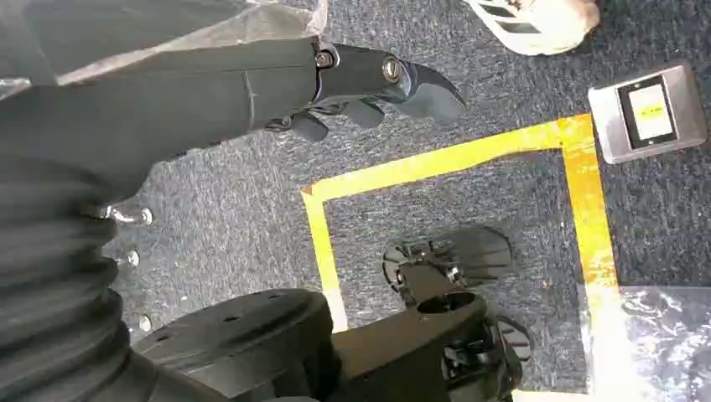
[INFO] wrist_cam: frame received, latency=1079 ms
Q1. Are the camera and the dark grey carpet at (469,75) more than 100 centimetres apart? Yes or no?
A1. no

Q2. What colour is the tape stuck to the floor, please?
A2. Yellow-orange

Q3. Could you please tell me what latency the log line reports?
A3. The log line reports a latency of 1079 ms.

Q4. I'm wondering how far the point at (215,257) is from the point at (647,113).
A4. approximately 94.2 centimetres

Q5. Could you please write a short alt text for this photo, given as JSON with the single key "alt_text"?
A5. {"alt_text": "A dark robotic hand and other black robot parts above a carpeted floor marked with tape"}

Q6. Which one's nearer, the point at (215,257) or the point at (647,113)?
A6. the point at (647,113)

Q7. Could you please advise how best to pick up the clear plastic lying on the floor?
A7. Pinch a loose edge gently

